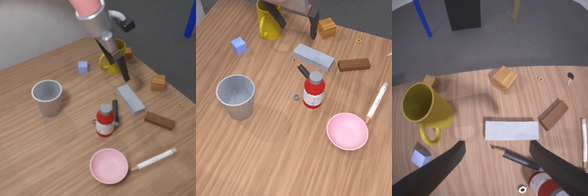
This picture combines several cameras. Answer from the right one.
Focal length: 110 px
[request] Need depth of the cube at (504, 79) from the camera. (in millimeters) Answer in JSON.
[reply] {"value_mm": 245}
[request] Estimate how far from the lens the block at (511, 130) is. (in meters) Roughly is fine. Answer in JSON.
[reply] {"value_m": 0.23}
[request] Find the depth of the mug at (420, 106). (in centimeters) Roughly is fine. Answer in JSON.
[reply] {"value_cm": 22}
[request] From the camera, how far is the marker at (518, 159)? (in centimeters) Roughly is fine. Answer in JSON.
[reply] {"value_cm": 21}
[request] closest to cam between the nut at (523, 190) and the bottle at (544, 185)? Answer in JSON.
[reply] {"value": "bottle"}
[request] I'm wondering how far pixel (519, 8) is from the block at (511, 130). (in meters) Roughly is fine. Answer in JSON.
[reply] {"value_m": 2.59}
